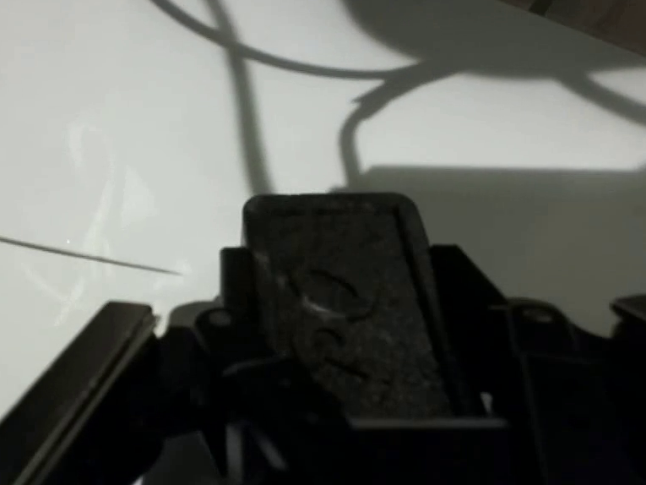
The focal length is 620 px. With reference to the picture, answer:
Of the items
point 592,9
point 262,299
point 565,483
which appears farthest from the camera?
point 592,9

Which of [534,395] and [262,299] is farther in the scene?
[262,299]

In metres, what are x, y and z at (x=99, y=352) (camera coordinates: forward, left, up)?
(0.106, 0.040, -0.020)

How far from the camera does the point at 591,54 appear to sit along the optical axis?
0.45 m

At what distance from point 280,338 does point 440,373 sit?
0.121ft

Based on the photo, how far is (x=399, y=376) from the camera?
145 millimetres

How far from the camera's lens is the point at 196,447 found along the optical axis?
18.9cm

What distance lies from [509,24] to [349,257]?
0.35m

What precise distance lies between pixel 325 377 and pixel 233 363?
0.04 m

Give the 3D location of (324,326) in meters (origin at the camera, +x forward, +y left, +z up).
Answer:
(0.151, 0.000, -0.020)

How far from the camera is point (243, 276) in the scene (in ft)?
0.47

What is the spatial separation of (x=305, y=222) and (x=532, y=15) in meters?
0.36

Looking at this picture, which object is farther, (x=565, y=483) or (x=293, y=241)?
(x=293, y=241)

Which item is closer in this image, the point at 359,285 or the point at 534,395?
the point at 534,395

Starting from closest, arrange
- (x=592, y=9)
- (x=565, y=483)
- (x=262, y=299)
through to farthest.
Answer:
(x=565, y=483)
(x=262, y=299)
(x=592, y=9)

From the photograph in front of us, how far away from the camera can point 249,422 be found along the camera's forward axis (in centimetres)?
9.2

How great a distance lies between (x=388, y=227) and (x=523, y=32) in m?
0.34

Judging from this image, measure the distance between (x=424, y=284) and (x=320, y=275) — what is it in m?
0.03

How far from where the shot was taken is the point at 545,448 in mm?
88

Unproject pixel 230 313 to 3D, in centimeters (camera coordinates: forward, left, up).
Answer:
(12.4, 1.9, -1.4)

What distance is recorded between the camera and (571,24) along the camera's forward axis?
0.45 metres

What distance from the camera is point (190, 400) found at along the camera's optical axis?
11.7 centimetres

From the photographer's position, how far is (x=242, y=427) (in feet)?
0.32
